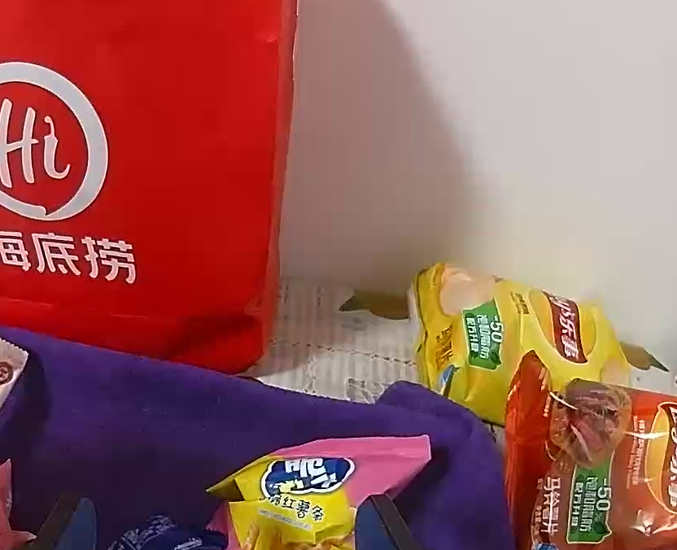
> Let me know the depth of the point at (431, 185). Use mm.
The distance from the camera to the point at (431, 185) is 352 millimetres.
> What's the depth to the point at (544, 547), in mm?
The z-distance from the camera to the point at (544, 547) is 212 millimetres.
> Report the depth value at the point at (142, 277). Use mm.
Seen from the camera, the point at (142, 277) lies at a depth of 239 millimetres.
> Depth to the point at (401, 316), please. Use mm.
Looking through the camera, the point at (401, 316) is about 377 millimetres away.
